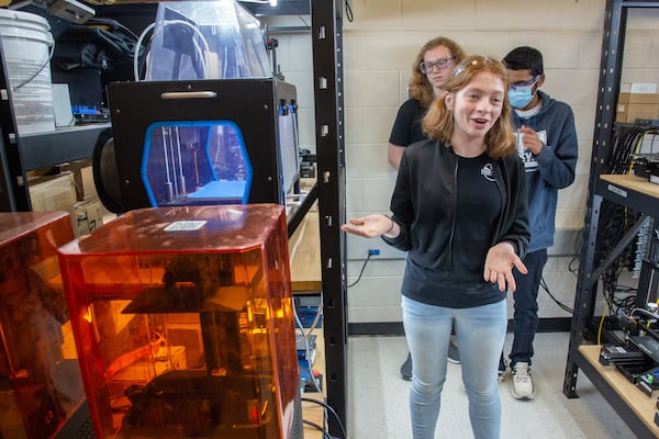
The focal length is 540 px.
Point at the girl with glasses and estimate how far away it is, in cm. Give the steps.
Position in the image: (411, 119)
Opposite edges: (408, 379), (431, 40)
Size in the image = √((431 - 408)² + (379 - 40)²) = 340 px
Physical size ≈ 175.9 cm
Distance = focal length · physical size / size in the image = 540 · 175.9 / 340 = 279.4 cm
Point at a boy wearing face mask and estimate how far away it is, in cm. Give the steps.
Position in the image: (542, 191)
Opposite edges: (525, 398), (542, 56)
Size in the image = √((542 - 525)² + (398 - 56)²) = 342 px
Physical size ≈ 173.5 cm
Distance = focal length · physical size / size in the image = 540 · 173.5 / 342 = 273.9 cm
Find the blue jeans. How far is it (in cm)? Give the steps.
Position in the image: (526, 306)
Opposite edges: (518, 361), (535, 251)
Size in the image = √((535 - 518)² + (361 - 251)²) = 111 px
Physical size ≈ 60.0 cm
Distance = focal length · physical size / size in the image = 540 · 60.0 / 111 = 291.9 cm
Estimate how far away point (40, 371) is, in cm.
112.2
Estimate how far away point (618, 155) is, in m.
3.098
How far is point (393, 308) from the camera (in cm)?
352.1
